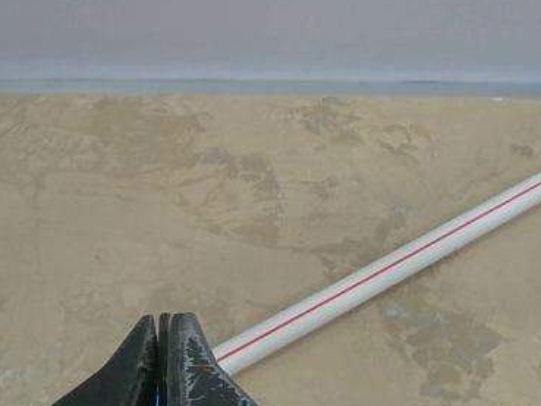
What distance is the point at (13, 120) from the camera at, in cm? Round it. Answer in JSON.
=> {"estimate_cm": 59}
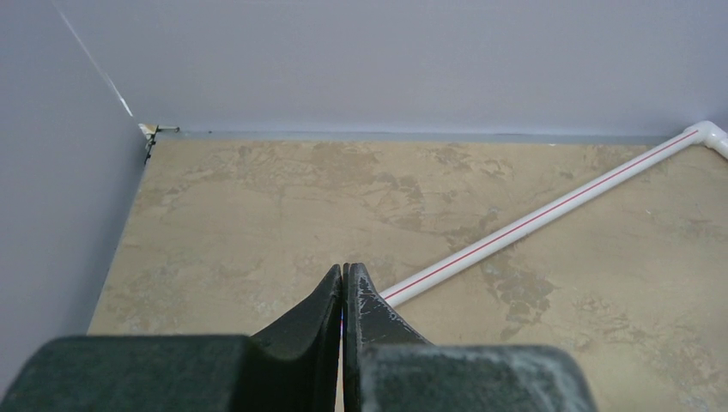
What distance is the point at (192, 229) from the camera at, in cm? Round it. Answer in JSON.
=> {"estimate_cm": 54}
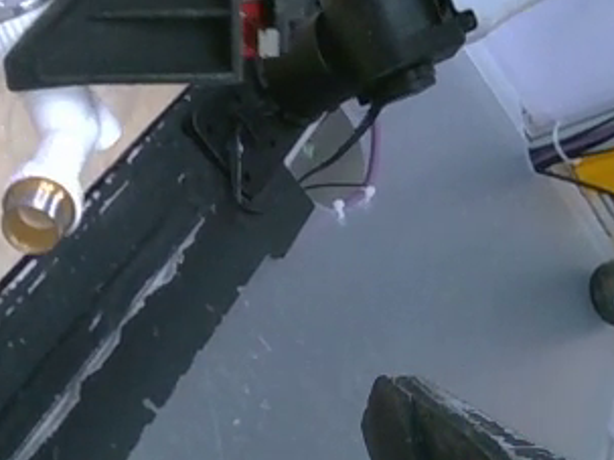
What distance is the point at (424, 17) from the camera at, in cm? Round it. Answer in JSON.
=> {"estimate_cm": 52}
